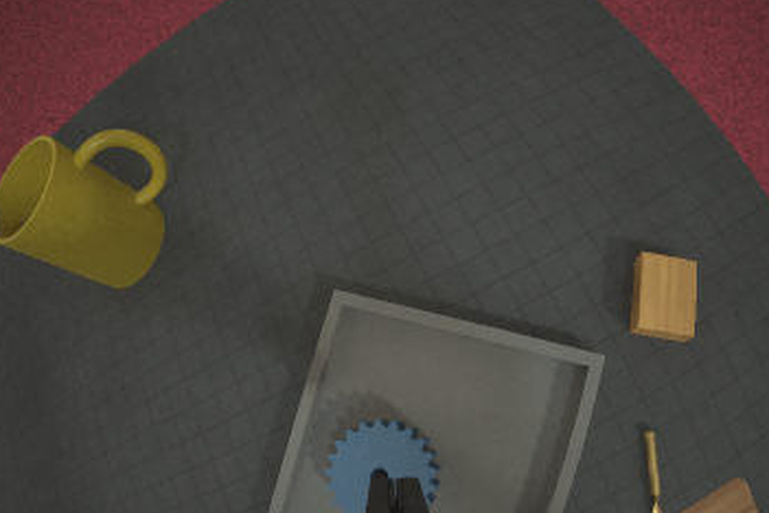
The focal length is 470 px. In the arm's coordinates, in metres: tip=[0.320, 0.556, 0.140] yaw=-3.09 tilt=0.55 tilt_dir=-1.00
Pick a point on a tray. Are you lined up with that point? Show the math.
Tray: pixel (474, 435)
Going straight down, the gripper lands at: (419, 477)
Offset right in the image ≈ 0.023 m
Offset up in the image ≈ 0.019 m
Image right, in the arm's axes = (cos(yaw), sin(yaw)) = (cos(-3.09), sin(-3.09)) = (-0.999, -0.052)
Image up, in the arm's axes = (-sin(yaw), cos(yaw)) = (0.052, -0.999)
Move = offset right × image right + offset up × image up = 0.023 × (-0.999, -0.052) + 0.019 × (0.052, -0.999) = (-0.022, -0.020) m
Goal = tip + move = (0.320, 0.556) + (-0.022, -0.020) = (0.298, 0.536) m
Distance to move = √((-0.022)² + (-0.020)²) = 0.030 m
Lined up (within 0.02 m)? 0.030 ≥ 0.02, so no
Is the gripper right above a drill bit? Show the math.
Drill bit: pixel (653, 494)
Going straight down, the gripper lands at: (419, 477)
Offset right in the image ≈ 0.108 m
Offset up in the image ≈ -0.013 m
Image right, in the arm's axes = (cos(yaw), sin(yaw)) = (cos(-3.09), sin(-3.09)) = (-0.999, -0.052)
Image up, in the arm's axes = (-sin(yaw), cos(yaw)) = (0.052, -0.999)
Move = offset right × image right + offset up × image up = 0.108 × (-0.999, -0.052) + (-0.013) × (0.052, -0.999) = (-0.109, 0.007) m
Goal = tip + move = (0.320, 0.556) + (-0.109, 0.007) = (0.211, 0.563) m
Distance to move = √((-0.109)² + 0.007²) = 0.109 m
Lined up (within 0.02 m)? 0.109 ≥ 0.02, so no
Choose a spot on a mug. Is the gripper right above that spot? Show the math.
Mug: pixel (82, 209)
Going straight down, the gripper lands at: (419, 477)
Offset right in the image ≈ -0.175 m
Offset up in the image ≈ 0.130 m
Image right, in the arm's axes = (cos(yaw), sin(yaw)) = (cos(-3.09), sin(-3.09)) = (-0.999, -0.052)
Image up, in the arm's axes = (-sin(yaw), cos(yaw)) = (0.052, -0.999)
Move = offset right × image right + offset up × image up = -0.175 × (-0.999, -0.052) + 0.130 × (0.052, -0.999) = (0.182, -0.121) m
Goal = tip + move = (0.320, 0.556) + (0.182, -0.121) = (0.502, 0.435) m
Distance to move = √(0.182² + (-0.121)²) = 0.219 m
Lined up (within 0.02 m)? 0.219 ≥ 0.02, so no
